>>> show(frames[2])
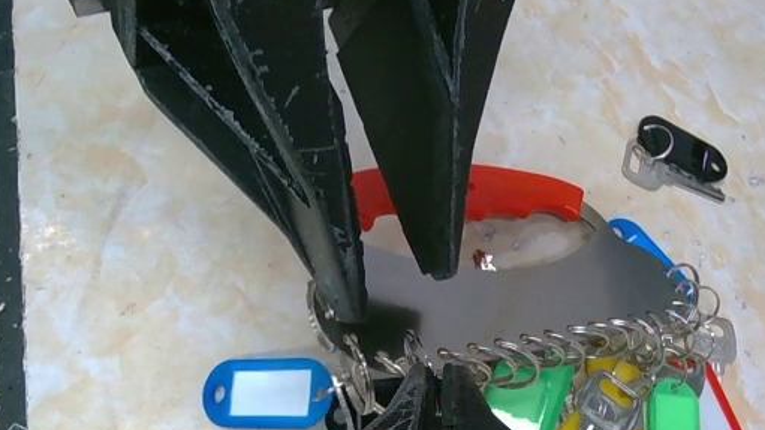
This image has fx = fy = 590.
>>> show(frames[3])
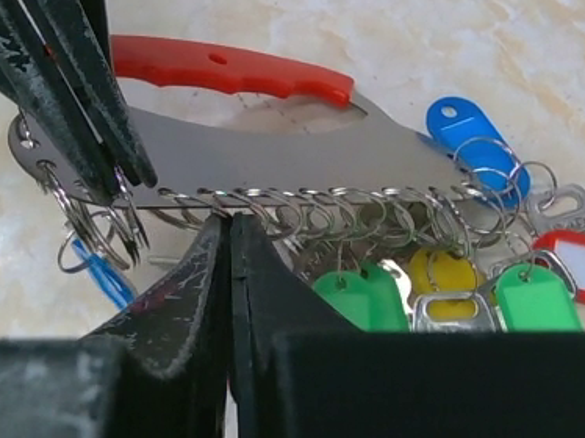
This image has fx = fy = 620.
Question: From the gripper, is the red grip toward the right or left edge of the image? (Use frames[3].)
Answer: Left.

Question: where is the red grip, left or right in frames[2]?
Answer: Right.

